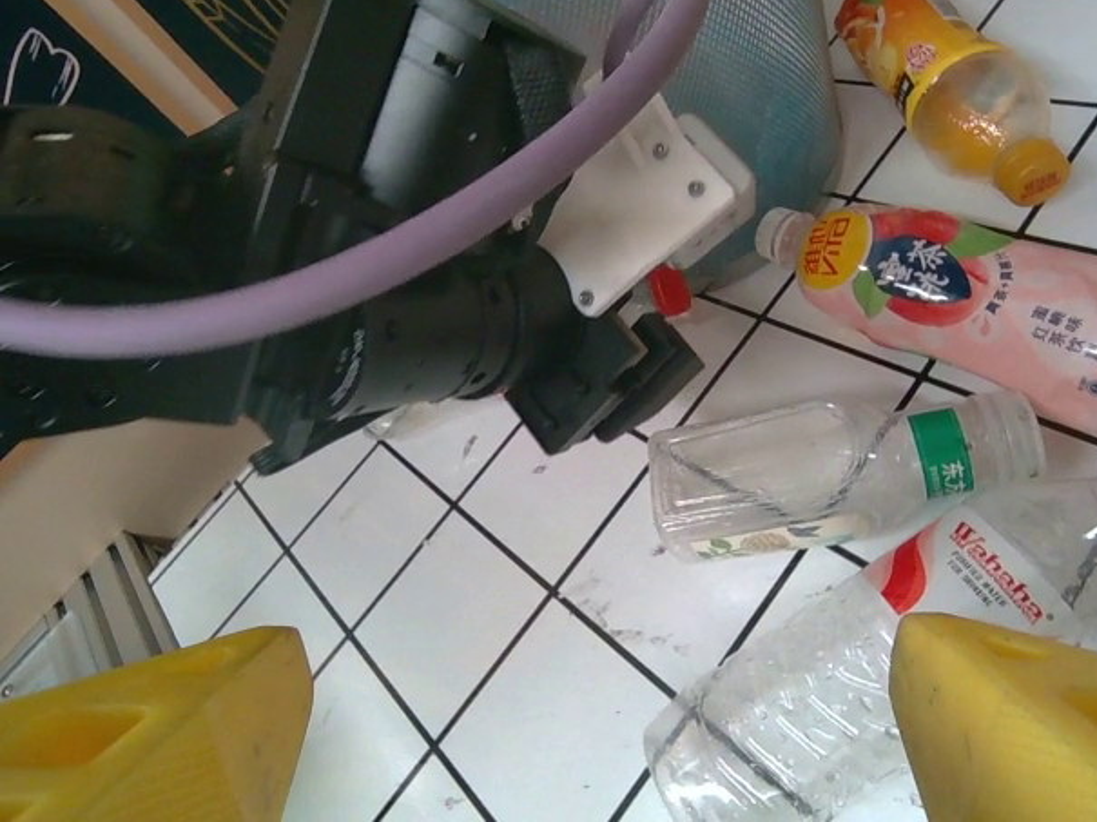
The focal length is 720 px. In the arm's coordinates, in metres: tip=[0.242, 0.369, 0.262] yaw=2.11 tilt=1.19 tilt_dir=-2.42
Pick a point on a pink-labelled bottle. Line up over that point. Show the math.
Pink-labelled bottle: pixel (1058, 323)
Spot straight below the gripper: below the picture
Gap right in the picture ~ 0.124 m
Gap up in the picture ~ 0.169 m
Picture right, in the arm's axes = (cos(yaw), sin(yaw)) = (cos(2.11), sin(2.11)) = (-0.513, 0.858)
Picture up, in the arm's axes = (-sin(yaw), cos(yaw)) = (-0.858, -0.513)
Move = gap right * picture right + gap up * picture up = 0.124 * (-0.513, 0.858) + 0.169 * (-0.858, -0.513) = (-0.209, 0.020) m
Goal = tip + move = (0.242, 0.369) + (-0.209, 0.020) = (0.033, 0.389) m
Distance to move = sqrt((-0.209)**2 + 0.020**2) = 0.210 m
Lined up already (within 0.02 m)? 0.210 >= 0.02, so no
